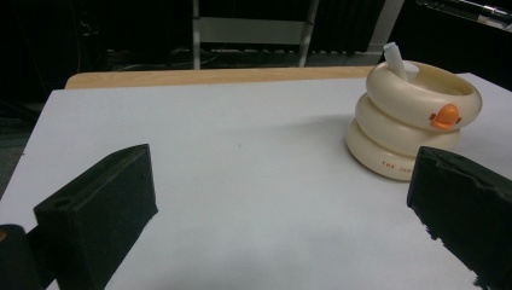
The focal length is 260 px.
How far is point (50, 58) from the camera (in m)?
1.110
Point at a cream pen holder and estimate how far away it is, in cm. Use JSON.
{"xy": [413, 114], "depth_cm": 22.6}
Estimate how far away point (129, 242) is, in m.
0.074
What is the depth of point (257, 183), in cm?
25.0
